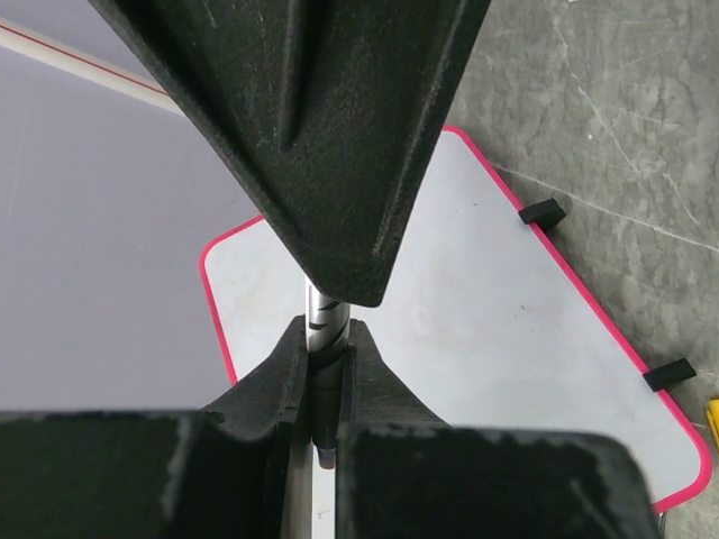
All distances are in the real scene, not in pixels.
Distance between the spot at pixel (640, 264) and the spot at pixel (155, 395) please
22.2 in
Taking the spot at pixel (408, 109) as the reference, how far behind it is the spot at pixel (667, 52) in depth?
11.6 in
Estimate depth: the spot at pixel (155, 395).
24.3 in
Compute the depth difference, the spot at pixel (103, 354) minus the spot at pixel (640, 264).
7.9 in
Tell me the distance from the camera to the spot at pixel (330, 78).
2.9 in
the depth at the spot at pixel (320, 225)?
3.4 in
